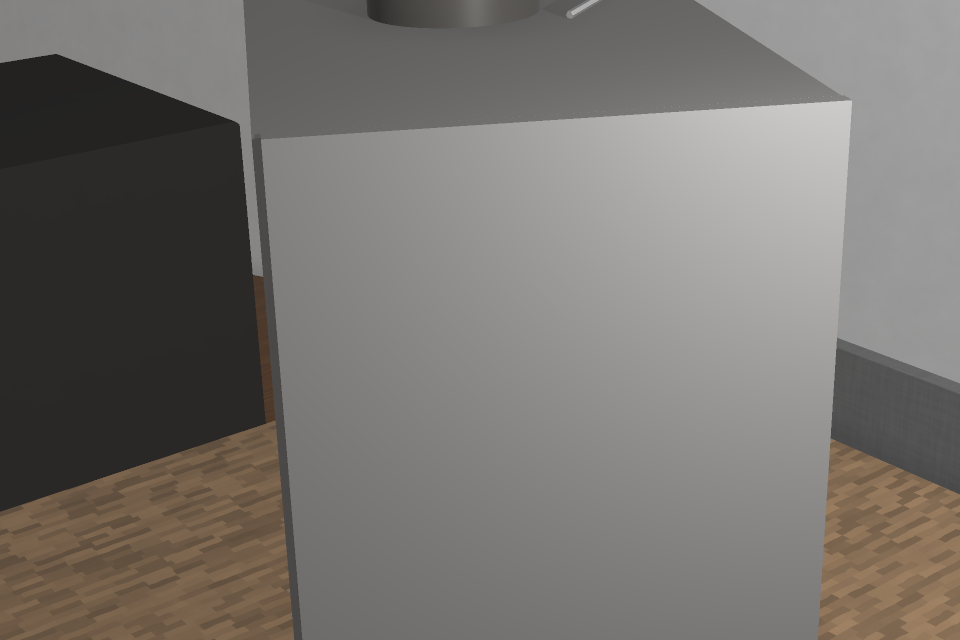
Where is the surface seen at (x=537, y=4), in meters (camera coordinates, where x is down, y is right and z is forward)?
(-0.162, 0.030, 0.798)

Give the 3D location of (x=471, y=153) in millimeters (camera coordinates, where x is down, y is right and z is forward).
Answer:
(-64, -3, 599)

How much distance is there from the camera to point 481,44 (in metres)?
0.732

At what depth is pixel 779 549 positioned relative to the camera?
2.255 ft

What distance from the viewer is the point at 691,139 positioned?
610mm

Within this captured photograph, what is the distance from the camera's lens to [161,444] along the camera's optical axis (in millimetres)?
2068

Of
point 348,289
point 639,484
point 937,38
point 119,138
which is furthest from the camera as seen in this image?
point 937,38

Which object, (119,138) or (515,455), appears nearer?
(515,455)

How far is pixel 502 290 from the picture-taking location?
2.040ft

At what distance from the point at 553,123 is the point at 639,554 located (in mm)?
199

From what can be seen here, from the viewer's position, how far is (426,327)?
24.52 inches

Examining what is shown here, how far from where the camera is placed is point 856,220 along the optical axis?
3044mm

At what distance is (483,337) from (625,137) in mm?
98

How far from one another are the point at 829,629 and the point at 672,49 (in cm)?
71.3

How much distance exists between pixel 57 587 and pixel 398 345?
85.5cm

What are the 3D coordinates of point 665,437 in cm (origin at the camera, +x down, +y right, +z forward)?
(5.0, 7.8, 65.8)

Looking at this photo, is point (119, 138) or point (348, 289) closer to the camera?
point (348, 289)

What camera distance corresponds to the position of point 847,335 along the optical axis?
313.7 cm

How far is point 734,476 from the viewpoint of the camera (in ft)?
2.198

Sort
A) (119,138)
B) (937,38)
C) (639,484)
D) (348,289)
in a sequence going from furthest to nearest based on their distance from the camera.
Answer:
(937,38) > (119,138) > (639,484) > (348,289)

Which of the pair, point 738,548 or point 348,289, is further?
point 738,548

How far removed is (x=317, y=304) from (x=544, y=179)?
0.102m

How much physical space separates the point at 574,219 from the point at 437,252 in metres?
0.056
